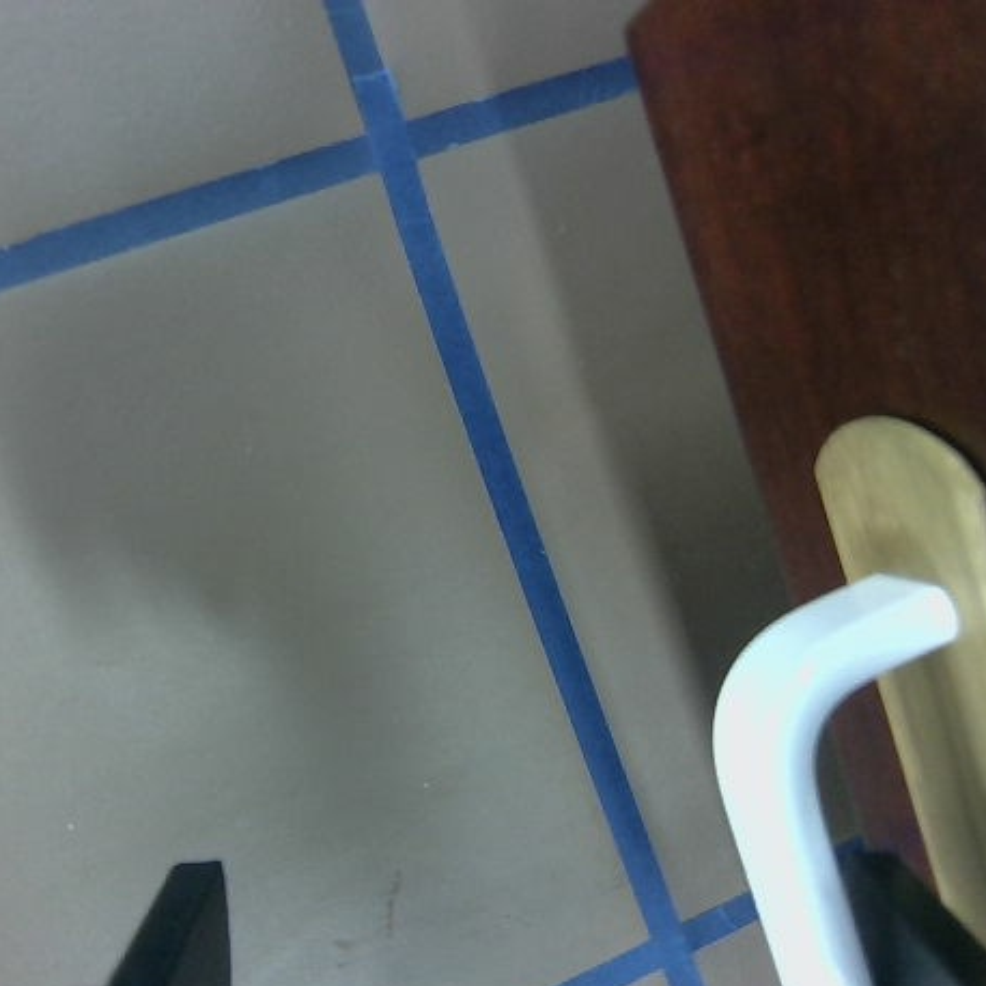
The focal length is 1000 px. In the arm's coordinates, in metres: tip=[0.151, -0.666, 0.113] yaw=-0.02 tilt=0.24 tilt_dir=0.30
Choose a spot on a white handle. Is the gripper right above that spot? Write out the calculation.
White handle: at (808, 799)
Going straight down, the gripper lands at: (401, 718)
Gap right in the picture ≈ 0.033 m
Gap up in the picture ≈ 0.019 m (measured parallel to the ground, though from here the point appears below the landing spot)
Picture right, in the arm's axes = (cos(yaw), sin(yaw)) = (cos(-0.02), sin(-0.02)) = (1.000, -0.020)
Picture up, in the arm's axes = (-sin(yaw), cos(yaw)) = (0.020, 1.000)
Move = gap right × picture right + gap up × picture up = 0.033 × (1.000, -0.020) + 0.019 × (0.020, 1.000) = (0.033, 0.018) m
Goal = tip + move = (0.151, -0.666) + (0.033, 0.018) = (0.184, -0.648) m
Length of the move = √(0.033² + 0.018²) = 0.038 m
Lined up (within 0.02 m)? 0.038 ≥ 0.02, so no
